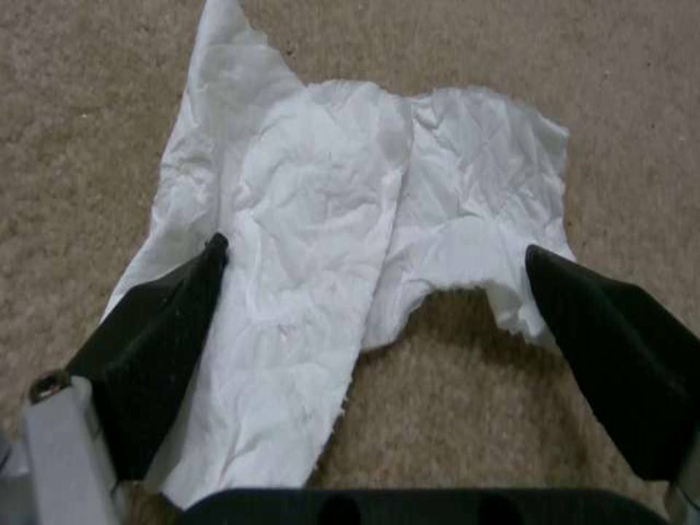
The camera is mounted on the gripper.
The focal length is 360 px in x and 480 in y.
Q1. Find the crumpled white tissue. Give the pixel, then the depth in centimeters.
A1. (327, 240), 12 cm

